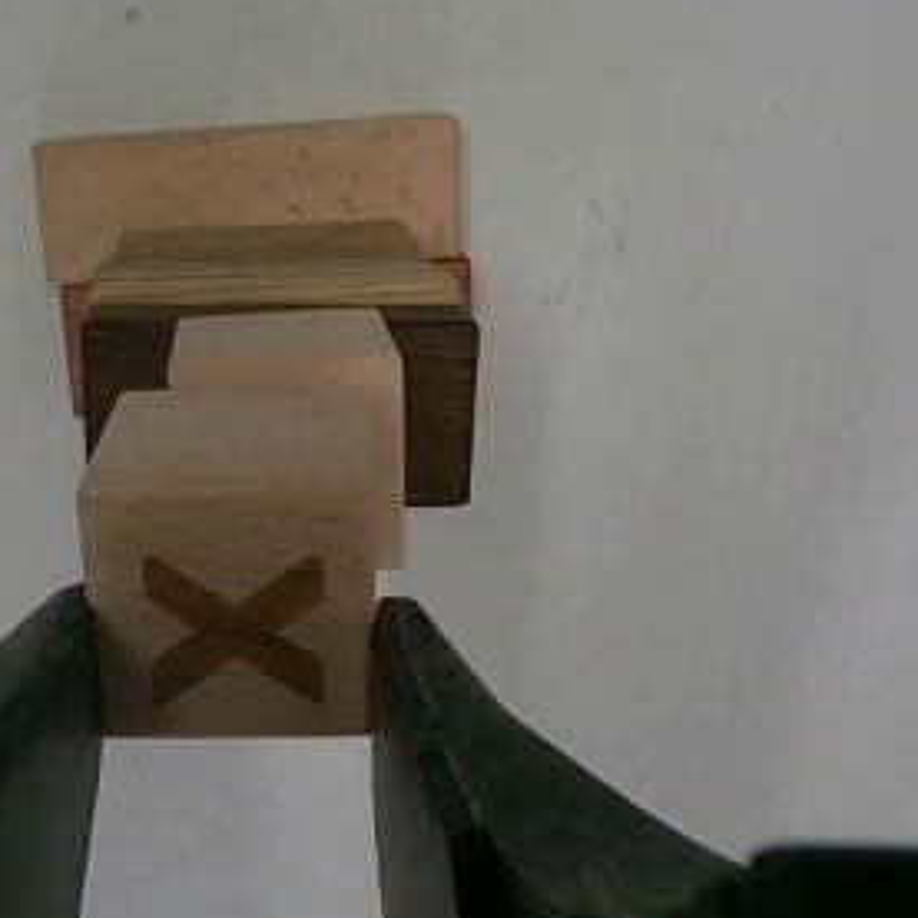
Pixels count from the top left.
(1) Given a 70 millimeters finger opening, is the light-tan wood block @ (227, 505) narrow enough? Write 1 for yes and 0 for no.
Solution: 1
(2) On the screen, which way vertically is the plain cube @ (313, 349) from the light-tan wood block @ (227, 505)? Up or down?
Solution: up
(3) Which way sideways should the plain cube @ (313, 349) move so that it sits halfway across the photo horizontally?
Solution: right
